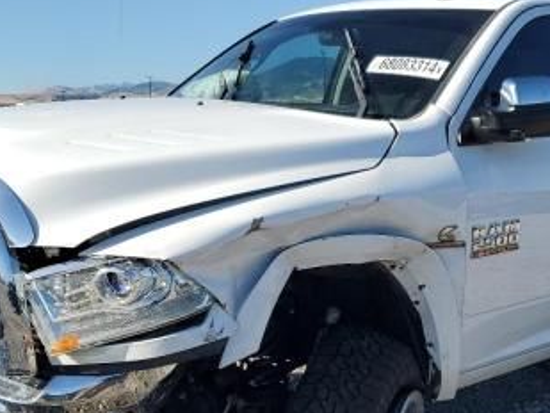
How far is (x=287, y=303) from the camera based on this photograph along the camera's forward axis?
338 cm

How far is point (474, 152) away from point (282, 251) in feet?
3.39

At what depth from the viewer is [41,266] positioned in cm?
266

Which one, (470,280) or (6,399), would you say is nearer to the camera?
(6,399)

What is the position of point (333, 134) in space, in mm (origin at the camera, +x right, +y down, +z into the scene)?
(198, -241, 3274)

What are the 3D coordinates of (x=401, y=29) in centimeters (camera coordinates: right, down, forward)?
(54, -75, 412)

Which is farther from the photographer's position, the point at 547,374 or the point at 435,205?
the point at 547,374

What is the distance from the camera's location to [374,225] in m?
3.16

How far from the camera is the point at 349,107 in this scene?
3736mm

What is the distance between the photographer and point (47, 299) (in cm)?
262

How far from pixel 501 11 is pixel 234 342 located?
2.04 m

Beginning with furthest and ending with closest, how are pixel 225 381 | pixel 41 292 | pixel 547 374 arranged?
pixel 547 374
pixel 225 381
pixel 41 292

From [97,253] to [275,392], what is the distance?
0.92 m

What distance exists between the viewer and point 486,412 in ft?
15.2

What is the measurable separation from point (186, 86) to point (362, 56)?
3.87 ft

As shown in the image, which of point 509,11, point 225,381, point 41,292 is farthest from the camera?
point 509,11

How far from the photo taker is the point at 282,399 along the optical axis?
3.27 meters

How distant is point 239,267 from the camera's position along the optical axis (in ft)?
9.13

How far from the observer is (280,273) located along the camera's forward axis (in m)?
2.87

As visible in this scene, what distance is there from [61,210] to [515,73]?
206 centimetres

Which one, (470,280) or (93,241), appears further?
(470,280)

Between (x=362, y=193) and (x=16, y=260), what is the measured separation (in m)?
1.08

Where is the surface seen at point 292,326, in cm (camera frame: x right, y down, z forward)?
(6, 42, 342)
